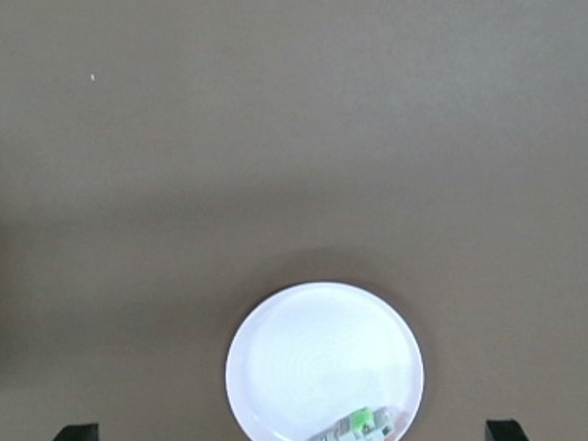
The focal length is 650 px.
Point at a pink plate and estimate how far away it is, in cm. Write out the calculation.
Position in the image: (317, 355)
Edge pixels: (224, 376), (423, 376)
Apparent span = 423 - 224 = 199 px
Actual span ≈ 18.7 cm
Distance = focal length * actual span / apparent span = 650 * 18.7 / 199 = 61.1 cm
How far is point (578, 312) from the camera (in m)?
0.616
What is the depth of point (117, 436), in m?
0.637
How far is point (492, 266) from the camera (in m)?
0.612
